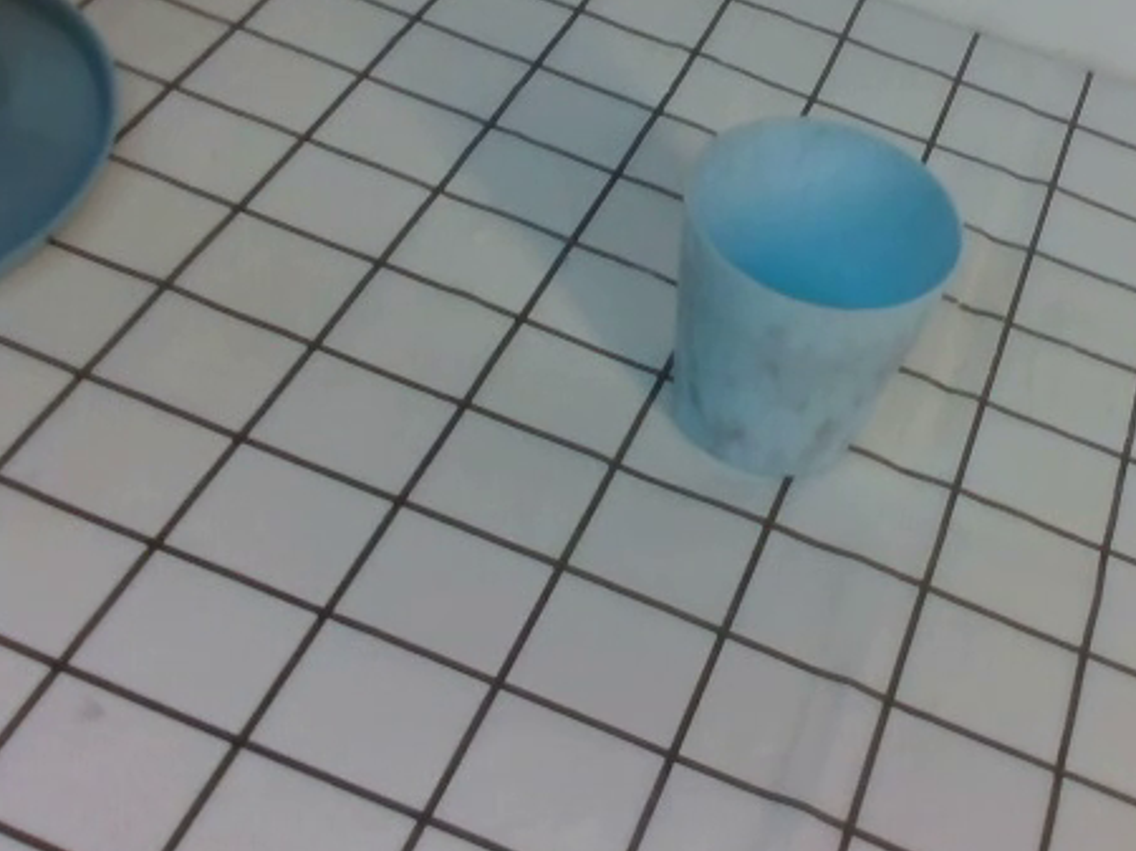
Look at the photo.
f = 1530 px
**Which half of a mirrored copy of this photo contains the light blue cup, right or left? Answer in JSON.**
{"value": "left"}

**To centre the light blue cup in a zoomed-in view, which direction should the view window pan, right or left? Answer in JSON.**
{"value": "right"}

